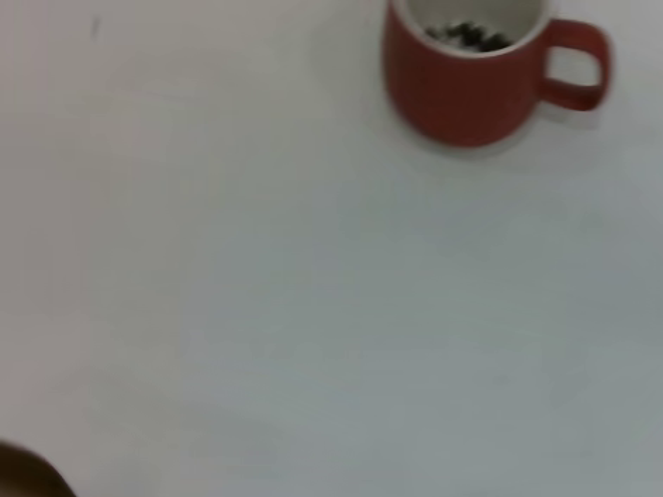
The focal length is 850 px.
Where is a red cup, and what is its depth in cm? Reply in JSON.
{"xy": [473, 71], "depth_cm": 43.0}
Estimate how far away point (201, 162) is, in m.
0.487
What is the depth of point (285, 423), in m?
0.449
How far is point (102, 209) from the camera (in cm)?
47.6
